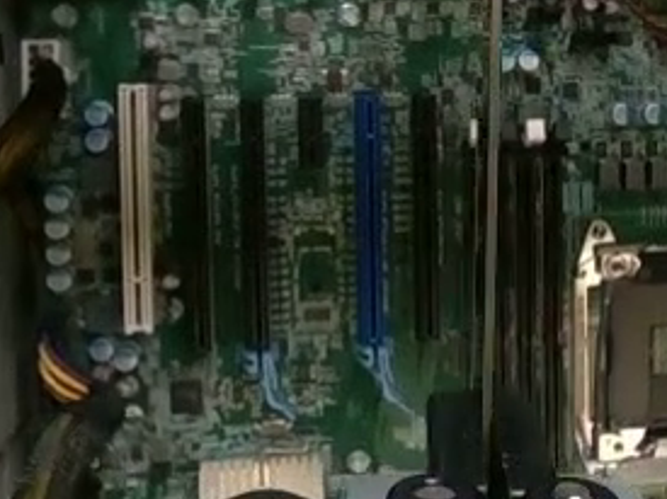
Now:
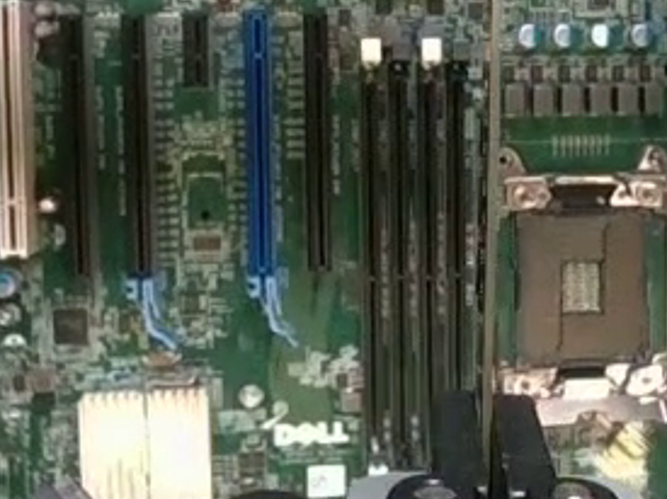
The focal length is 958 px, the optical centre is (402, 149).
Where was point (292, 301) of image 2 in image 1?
[399, 369]
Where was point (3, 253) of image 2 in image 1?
[129, 329]
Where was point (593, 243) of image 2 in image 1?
out of view
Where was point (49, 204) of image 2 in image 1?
[173, 281]
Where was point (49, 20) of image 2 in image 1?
[172, 104]
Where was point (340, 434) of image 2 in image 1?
hidden
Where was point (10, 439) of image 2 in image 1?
out of view
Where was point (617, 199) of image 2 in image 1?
out of view
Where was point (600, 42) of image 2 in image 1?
out of view
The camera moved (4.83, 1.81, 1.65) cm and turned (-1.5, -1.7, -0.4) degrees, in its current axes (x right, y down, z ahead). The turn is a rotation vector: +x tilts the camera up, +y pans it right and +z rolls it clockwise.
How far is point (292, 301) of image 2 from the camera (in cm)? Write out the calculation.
Match in image 1: (399, 369)
Lens distortion: small
Without the rotation = (399, 369) rotated by (1.5, 1.7, 0.4) degrees = (426, 343)
Shift in x = 426 − 292 = 134 px
Pixels from centre = 426 − 402 = 24 px
Depth = (focal length × move right − pixels from centre × move ahead) ÷ shift = (958 × 4.83 − 24 × 1.65) ÷ 134 = (4627.14 − 39.6) ÷ 134 = 4587.54 ÷ 134 = 34.2 cm
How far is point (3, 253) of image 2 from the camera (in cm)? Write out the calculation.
Match in image 1: (129, 329)
Lens distortion: small
Without the rotation = (129, 329) rotated by (1.5, 1.7, 0.4) degrees = (159, 300)
Shift in x = 159 − 3 = 156 px
Pixels from centre = 159 − 402 = -243 px
Depth = (focal length × move right − pixels from centre × move ahead) ÷ shift = (958 × 4.83 − (-243) × 1.65) ÷ 156 = (4627.14 − (-400.95)) ÷ 156 = 5028.09 ÷ 156 = 32.2 cm
